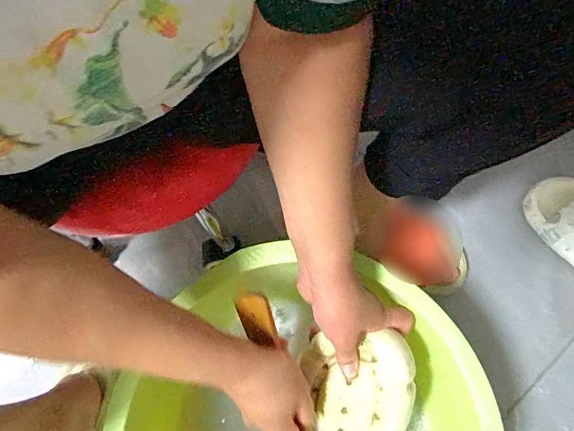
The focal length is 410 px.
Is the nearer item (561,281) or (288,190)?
(288,190)

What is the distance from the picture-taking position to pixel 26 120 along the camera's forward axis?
195 mm

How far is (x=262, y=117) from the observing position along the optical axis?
0.324m

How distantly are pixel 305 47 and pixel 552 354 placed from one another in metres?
0.553

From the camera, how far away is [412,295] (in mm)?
435

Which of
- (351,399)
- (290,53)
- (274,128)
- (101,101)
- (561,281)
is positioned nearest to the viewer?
(101,101)

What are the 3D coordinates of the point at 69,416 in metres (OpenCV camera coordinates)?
(-0.269, 0.250, 0.513)

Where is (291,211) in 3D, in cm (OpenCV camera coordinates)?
(0.5, -0.3, 35.0)

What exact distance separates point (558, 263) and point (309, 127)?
0.503m

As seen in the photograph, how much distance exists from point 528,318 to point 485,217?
160 mm

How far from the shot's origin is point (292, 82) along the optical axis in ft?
0.971

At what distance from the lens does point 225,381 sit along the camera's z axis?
1.146 feet

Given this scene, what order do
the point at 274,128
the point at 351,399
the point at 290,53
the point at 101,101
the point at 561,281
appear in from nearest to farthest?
the point at 101,101 < the point at 290,53 < the point at 274,128 < the point at 351,399 < the point at 561,281

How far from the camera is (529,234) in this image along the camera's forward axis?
62.1 cm

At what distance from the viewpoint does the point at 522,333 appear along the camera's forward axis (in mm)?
581

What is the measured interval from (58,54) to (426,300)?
0.386 metres

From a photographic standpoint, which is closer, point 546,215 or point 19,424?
point 19,424

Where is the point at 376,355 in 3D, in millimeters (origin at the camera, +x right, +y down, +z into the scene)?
(91, 141, 411)

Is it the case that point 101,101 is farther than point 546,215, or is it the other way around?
point 546,215

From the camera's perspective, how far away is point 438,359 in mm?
439

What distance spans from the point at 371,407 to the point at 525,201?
415 millimetres

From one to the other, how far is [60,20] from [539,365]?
2.158 feet

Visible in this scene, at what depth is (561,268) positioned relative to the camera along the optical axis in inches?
23.50
